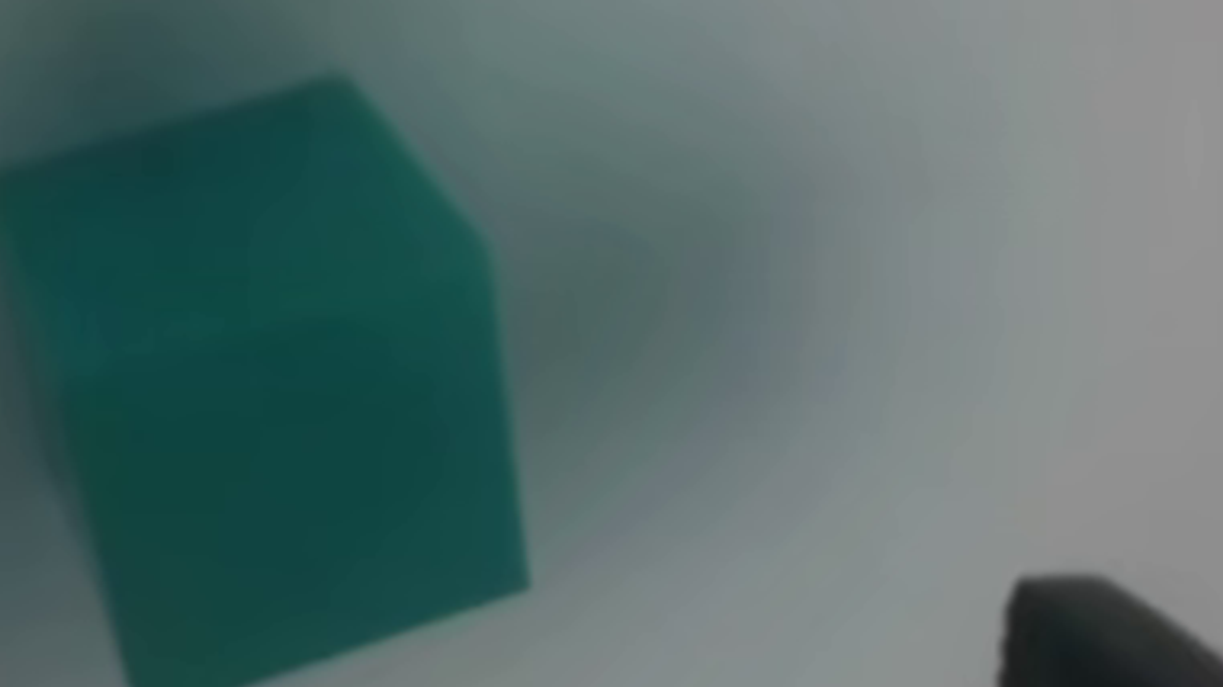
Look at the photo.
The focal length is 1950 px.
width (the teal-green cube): 4.3 centimeters
